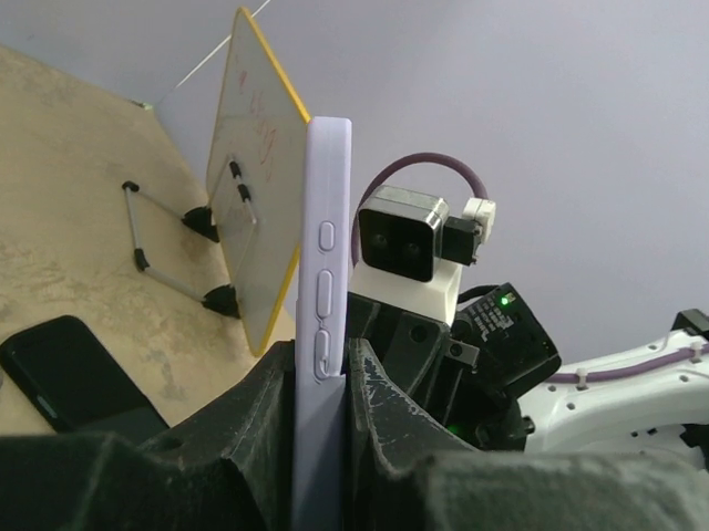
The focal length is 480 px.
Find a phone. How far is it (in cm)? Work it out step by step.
Pixel: (59, 364)
Edges: (45, 418), (115, 360)
Size in pixels = √((115 - 45)² + (418 - 360)²) = 91 px
Physical size ≈ 6.6 cm
Depth = focal length · physical size / size in pixels = 480 · 6.6 / 91 = 34.8 cm
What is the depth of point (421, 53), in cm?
73.3
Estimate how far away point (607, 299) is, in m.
0.694
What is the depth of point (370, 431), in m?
0.078
